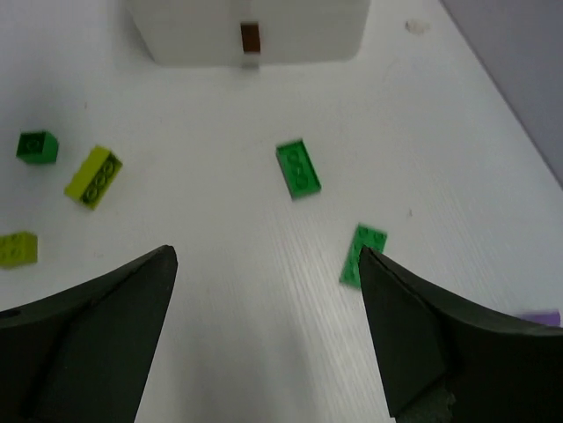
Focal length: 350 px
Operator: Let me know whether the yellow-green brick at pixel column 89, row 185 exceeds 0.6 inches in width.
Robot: Yes.
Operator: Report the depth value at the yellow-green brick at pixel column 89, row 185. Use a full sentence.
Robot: The camera is separated from the yellow-green brick at pixel column 89, row 185 by 14 inches.
